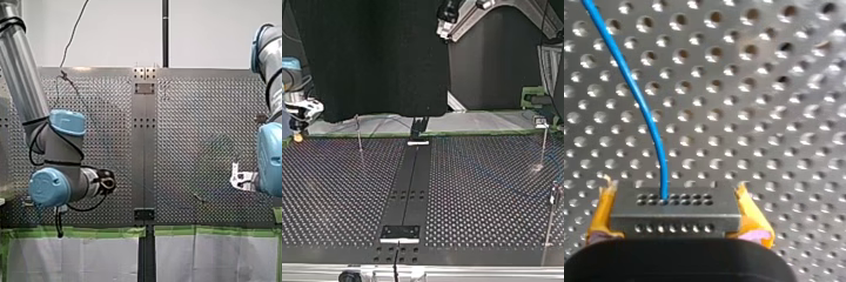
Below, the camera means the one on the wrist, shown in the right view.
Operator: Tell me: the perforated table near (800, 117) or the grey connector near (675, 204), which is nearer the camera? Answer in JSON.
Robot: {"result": "grey connector"}
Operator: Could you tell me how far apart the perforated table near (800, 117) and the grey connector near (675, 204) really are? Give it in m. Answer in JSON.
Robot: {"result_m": 0.141}
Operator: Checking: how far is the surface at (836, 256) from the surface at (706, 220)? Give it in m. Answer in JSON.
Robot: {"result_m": 0.227}
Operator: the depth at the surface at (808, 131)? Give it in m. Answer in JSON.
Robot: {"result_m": 0.239}
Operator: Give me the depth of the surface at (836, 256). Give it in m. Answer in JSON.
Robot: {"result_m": 0.299}
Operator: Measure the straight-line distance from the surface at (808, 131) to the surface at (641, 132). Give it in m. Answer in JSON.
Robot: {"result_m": 0.113}
